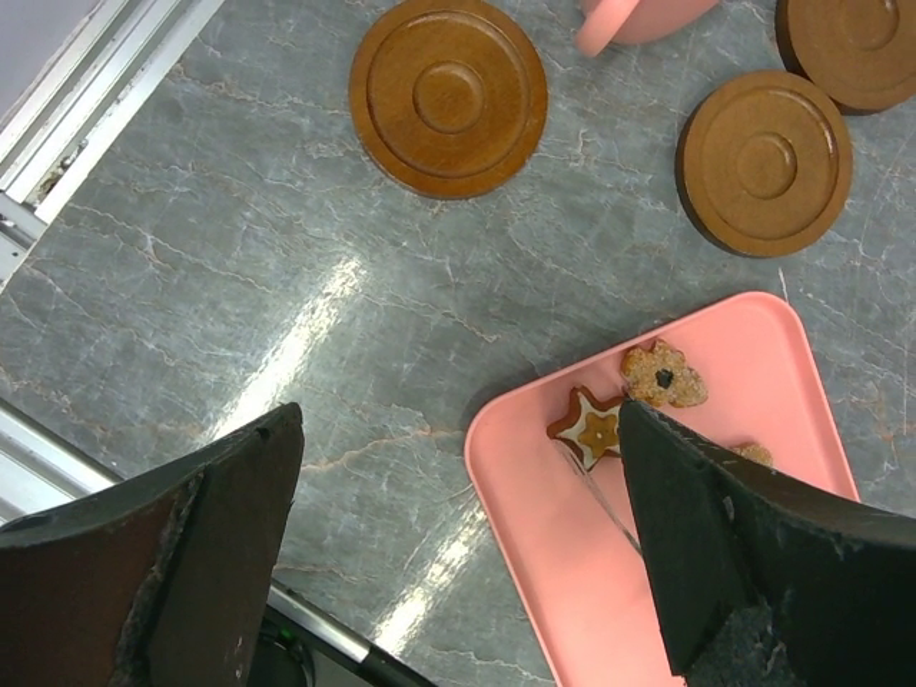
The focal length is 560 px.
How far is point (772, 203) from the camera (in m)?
0.335
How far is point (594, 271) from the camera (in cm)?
33.3
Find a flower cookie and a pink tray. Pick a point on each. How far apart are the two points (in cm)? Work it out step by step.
Flower cookie: at (660, 378), depth ≈ 33.1 cm
Pink tray: at (577, 571), depth ≈ 34.2 cm
Difference across the image ≈ 12.8 cm
Depth difference = 34.2 − 33.1 = 1.1 cm
Straight-line distance = √(difference across the image² + depth difference²) = √(12.8² + 1.1²) = 12.8 cm
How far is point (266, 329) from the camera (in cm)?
31.2
